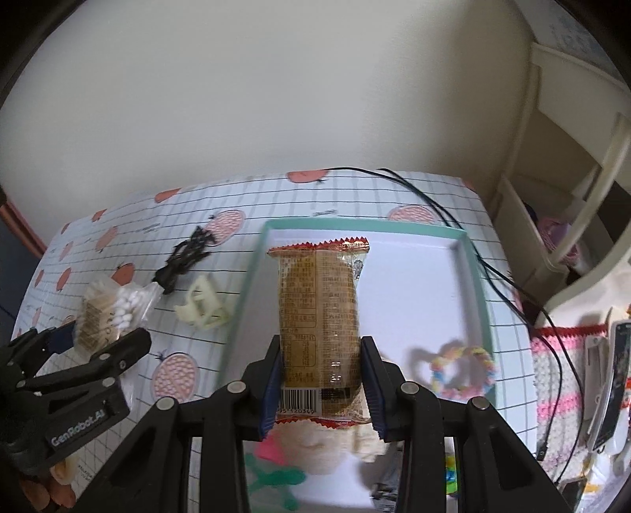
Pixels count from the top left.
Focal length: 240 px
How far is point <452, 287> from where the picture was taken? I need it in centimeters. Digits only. 22.8
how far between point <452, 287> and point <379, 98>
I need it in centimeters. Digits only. 28.9
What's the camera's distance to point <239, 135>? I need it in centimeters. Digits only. 35.4
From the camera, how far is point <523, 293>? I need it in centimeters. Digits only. 21.5
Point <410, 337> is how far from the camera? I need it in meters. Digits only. 0.207
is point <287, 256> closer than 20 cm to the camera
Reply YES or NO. YES
